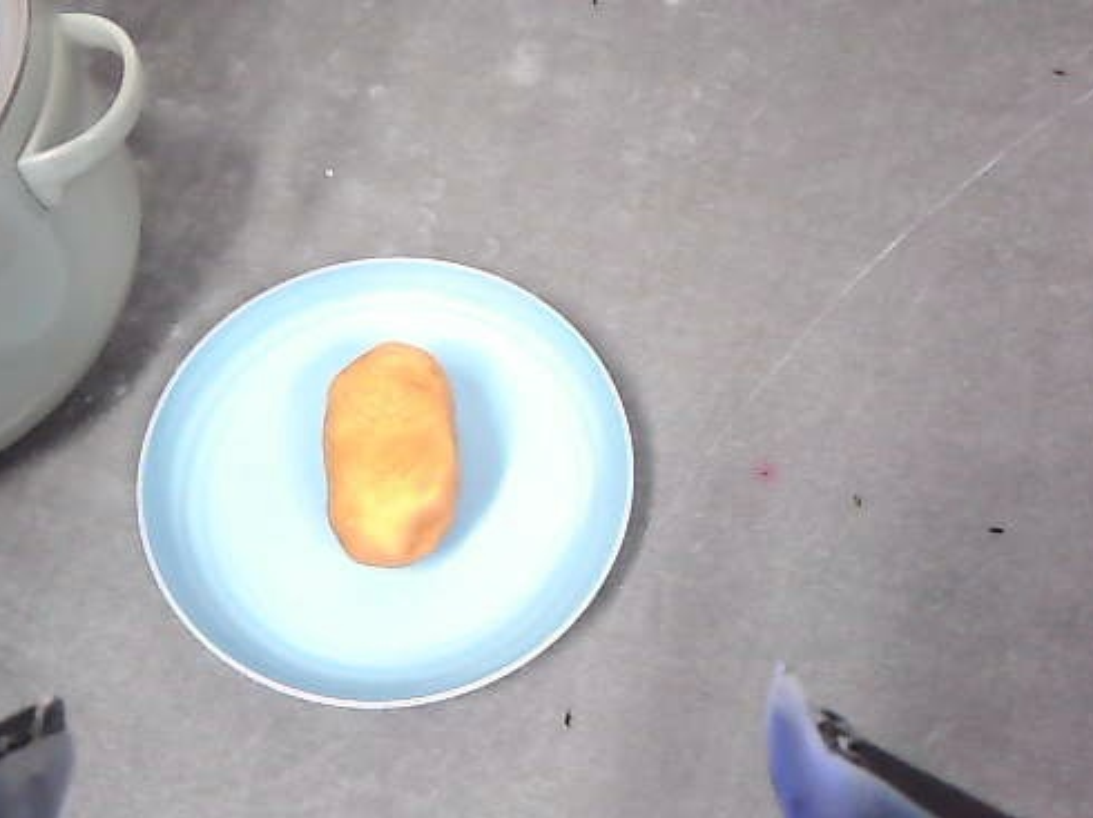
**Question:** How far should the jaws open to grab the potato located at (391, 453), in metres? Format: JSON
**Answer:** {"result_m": 0.051}

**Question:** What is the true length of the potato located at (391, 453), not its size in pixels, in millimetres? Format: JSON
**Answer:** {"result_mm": 88}

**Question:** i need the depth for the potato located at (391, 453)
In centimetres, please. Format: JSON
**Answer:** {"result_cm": 36.8}

